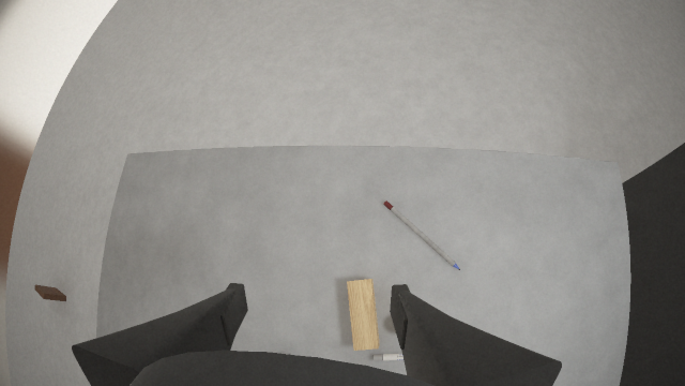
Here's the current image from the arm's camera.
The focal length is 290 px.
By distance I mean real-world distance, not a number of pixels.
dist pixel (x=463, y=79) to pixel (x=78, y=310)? Just about 274.2 centimeters.
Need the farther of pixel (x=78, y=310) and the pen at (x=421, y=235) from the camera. Pixel (x=78, y=310) is farther.
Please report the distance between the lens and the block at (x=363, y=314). The block at (x=363, y=314) sits about 33.1 centimeters away.
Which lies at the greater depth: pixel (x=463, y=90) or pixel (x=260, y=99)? Pixel (x=260, y=99), I'd say.
